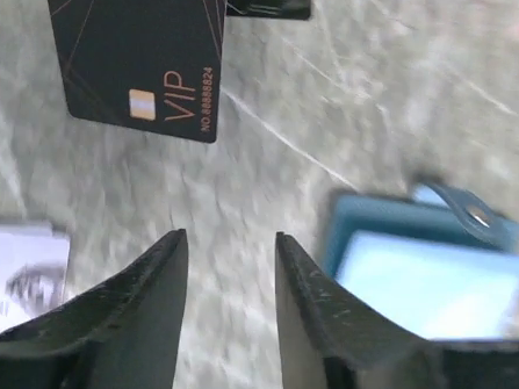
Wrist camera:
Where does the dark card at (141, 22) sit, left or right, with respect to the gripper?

left

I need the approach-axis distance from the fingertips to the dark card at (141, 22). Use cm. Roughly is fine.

5 cm

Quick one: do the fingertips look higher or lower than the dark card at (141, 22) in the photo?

lower

